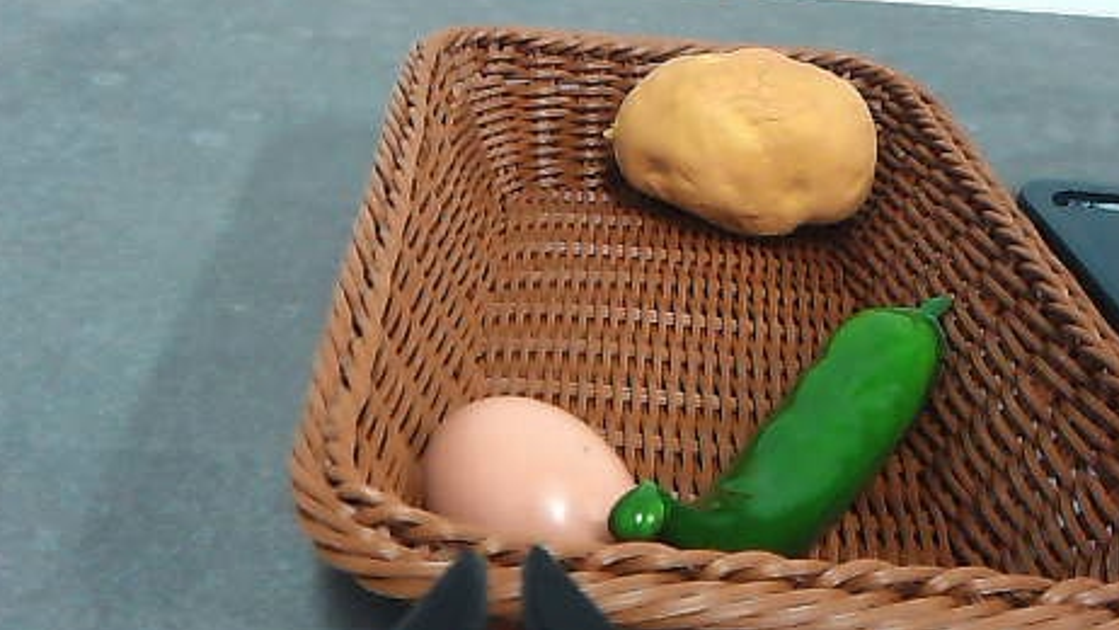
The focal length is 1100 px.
### If both were identical tools, which would look smaller to this wrist camera, the orange-yellow rounded fruit at [754, 136] or the pale egg at [517, 468]?
the orange-yellow rounded fruit

### Which way does the green pepper at [812, 456] slide in the picture if it's pulled toward the pale egg at [517, 468], left or right?
left

### A speaker who always confuses left and right asks for 'the left one' of the orange-yellow rounded fruit at [754, 136] and the pale egg at [517, 468] in this picture. Which do they actually want, the pale egg at [517, 468] or the orange-yellow rounded fruit at [754, 136]?
the orange-yellow rounded fruit

### Assuming they are the same real size, which would fill more of this camera's frame, the orange-yellow rounded fruit at [754, 136] or the pale egg at [517, 468]?
the pale egg

